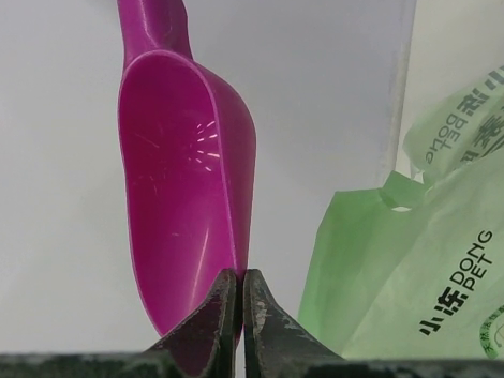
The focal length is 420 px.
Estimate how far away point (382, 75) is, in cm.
69.9
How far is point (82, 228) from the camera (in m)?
0.610
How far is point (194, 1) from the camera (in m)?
0.621
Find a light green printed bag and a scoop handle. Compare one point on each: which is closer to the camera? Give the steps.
Light green printed bag: pixel (460, 265), depth ≈ 22.0 cm
Scoop handle: pixel (152, 15), depth ≈ 16.5 cm
Compare the depths: 16.5 < 22.0
Closer: scoop handle
